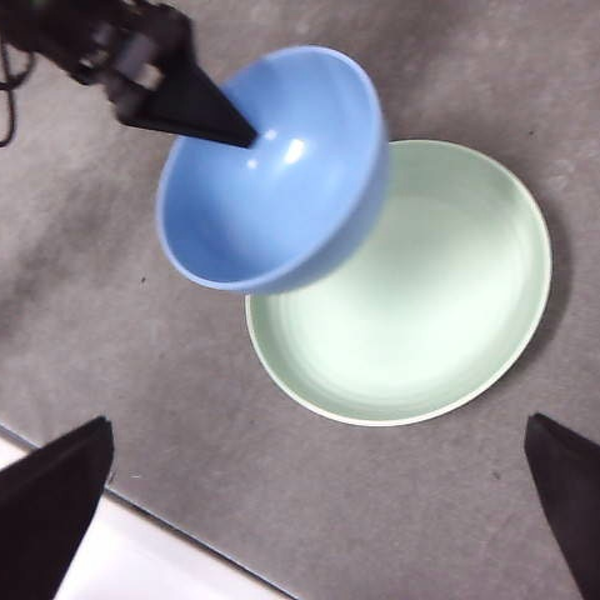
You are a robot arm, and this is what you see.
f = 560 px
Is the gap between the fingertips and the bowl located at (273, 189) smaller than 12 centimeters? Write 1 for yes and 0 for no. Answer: 0
